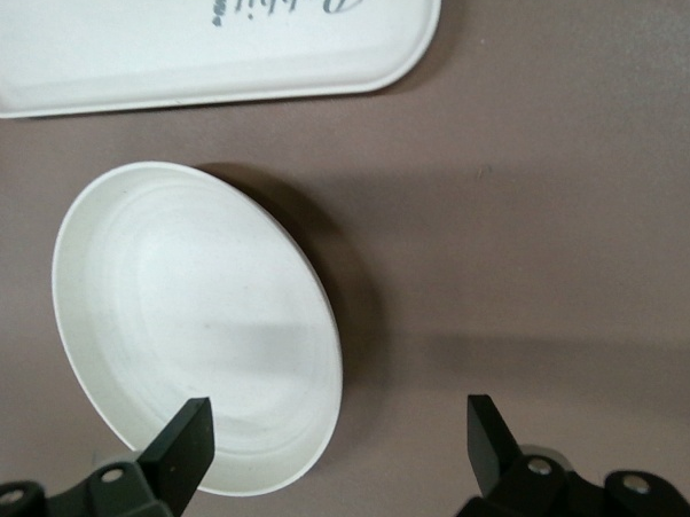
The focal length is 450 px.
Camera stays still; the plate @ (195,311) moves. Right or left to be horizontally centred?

right

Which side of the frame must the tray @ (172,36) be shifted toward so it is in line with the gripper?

right

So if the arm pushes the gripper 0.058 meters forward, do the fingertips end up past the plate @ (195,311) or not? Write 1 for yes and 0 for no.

0

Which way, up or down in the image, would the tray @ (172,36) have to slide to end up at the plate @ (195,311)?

down

